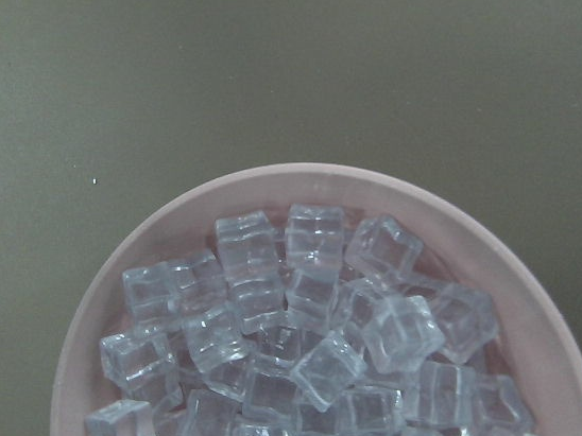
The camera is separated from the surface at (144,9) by 327 millimetres.
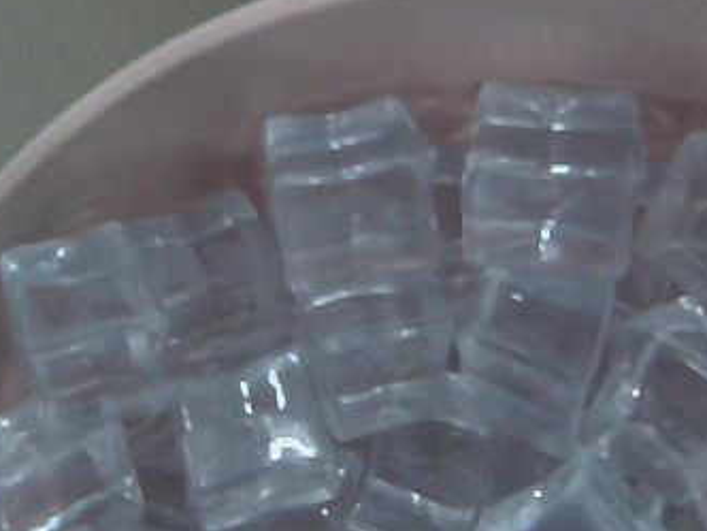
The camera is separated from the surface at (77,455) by 157 millimetres.
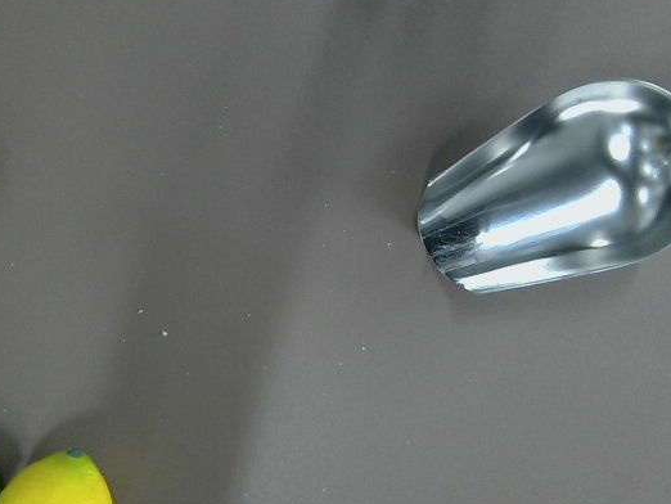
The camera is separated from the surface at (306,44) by 346 millimetres.
